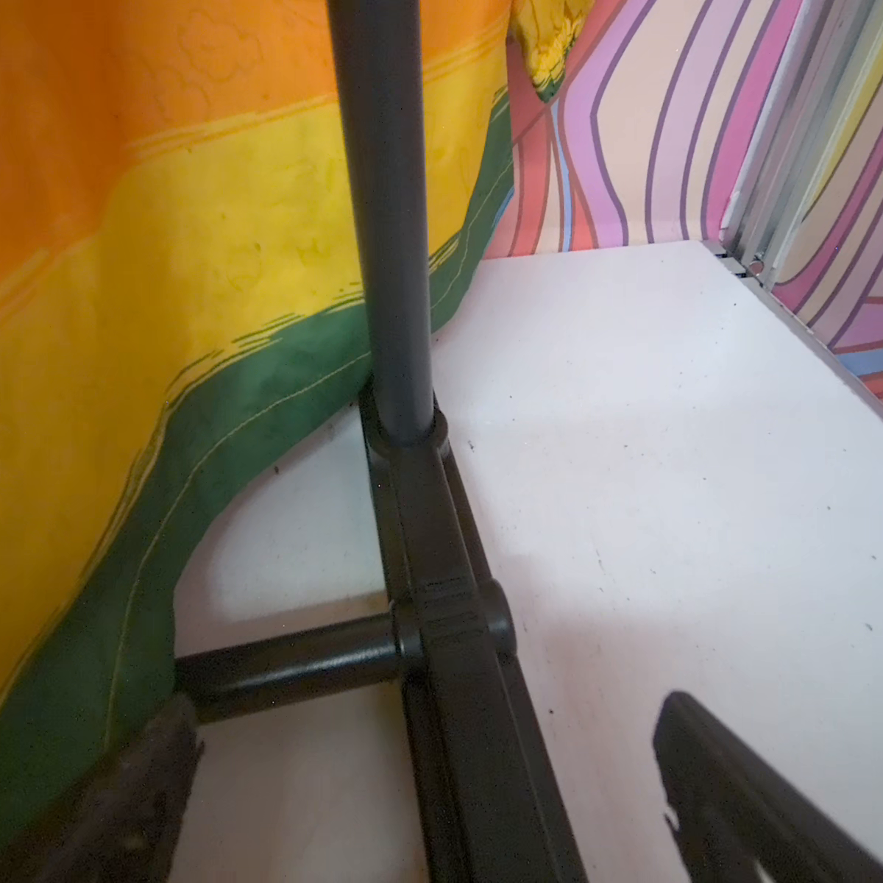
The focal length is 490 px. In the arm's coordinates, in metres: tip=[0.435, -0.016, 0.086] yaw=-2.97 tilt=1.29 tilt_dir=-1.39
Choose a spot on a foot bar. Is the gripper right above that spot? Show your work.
Foot bar: at (428, 766)
Going straight down, the gripper lands at: (432, 795)
Error right in the picture: about -0.002 m
Error up in the picture: about 0.006 m
Picture right, in the arm's axes = (cos(yaw), sin(yaw)) = (cos(-2.97), sin(-2.97)) = (-0.985, -0.171)
Picture up, in the arm's axes = (-sin(yaw), cos(yaw)) = (0.171, -0.985)
Move = error right * picture right + error up * picture up = -0.002 * (-0.985, -0.171) + 0.006 * (0.171, -0.985) = (0.003, -0.006) m
Goal = tip + move = (0.435, -0.016) + (0.003, -0.006) = (0.438, -0.022) m
Length of the move = sqrt(0.003^2 + (-0.006)^2) = 0.007 m
Lined up (within 0.02 m)? 0.007 < 0.02, so yes
